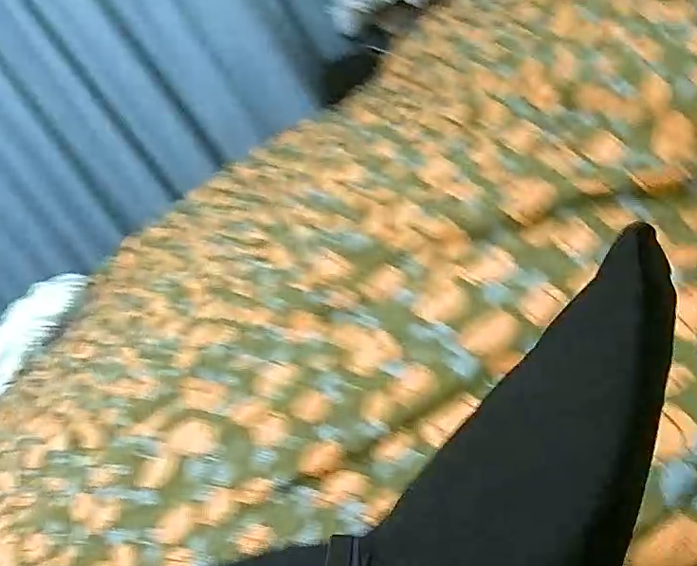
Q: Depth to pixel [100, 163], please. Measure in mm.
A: The camera is 2331 mm from pixel [100, 163].
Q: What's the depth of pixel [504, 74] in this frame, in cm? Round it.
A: Roughly 85 cm.
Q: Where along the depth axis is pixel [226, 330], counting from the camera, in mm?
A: The camera is 769 mm from pixel [226, 330].
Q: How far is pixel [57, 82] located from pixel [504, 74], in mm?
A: It's about 2038 mm.
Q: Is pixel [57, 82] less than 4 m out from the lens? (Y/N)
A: Y
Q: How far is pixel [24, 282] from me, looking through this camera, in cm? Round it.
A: That's 241 cm.
